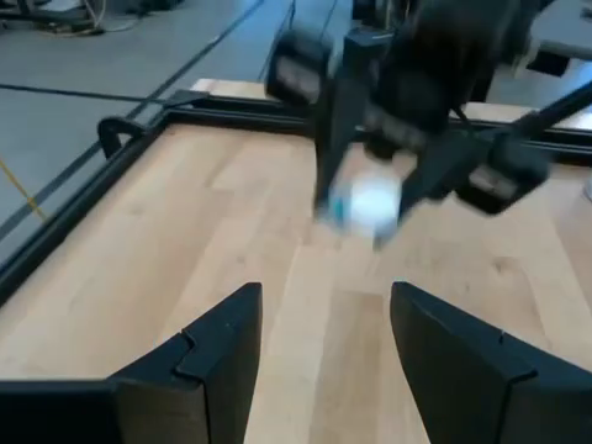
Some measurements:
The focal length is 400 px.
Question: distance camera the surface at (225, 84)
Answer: The surface at (225, 84) has a depth from the camera of 0.73 m.

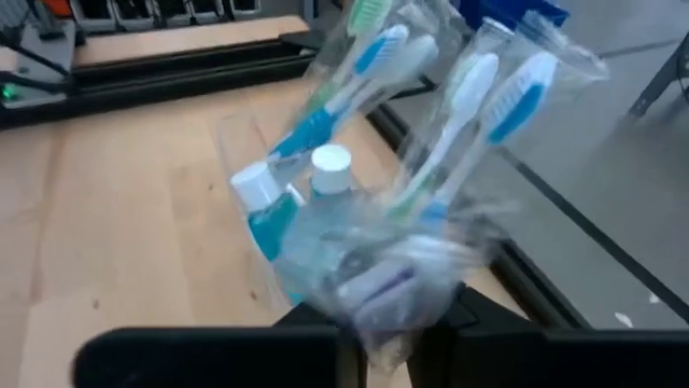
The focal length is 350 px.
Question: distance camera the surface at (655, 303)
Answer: The surface at (655, 303) has a depth from the camera of 1.19 m.

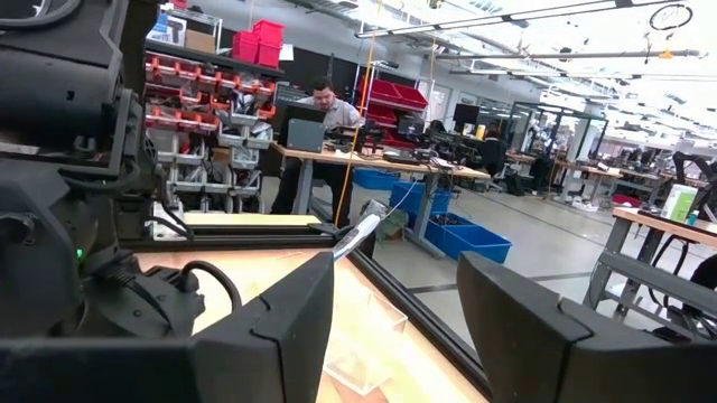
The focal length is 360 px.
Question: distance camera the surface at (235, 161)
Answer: The surface at (235, 161) has a depth from the camera of 2.19 m.

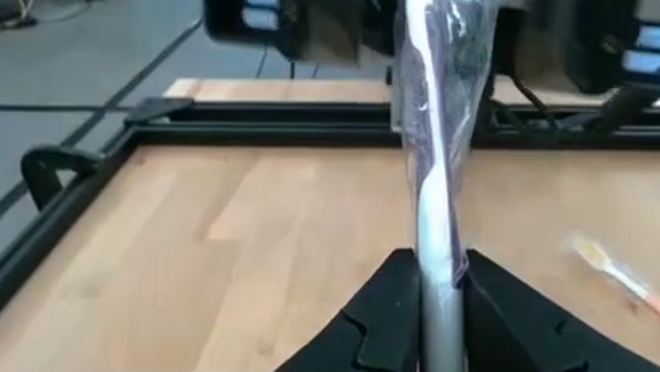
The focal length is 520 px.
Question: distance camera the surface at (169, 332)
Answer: The surface at (169, 332) has a depth from the camera of 0.37 m.

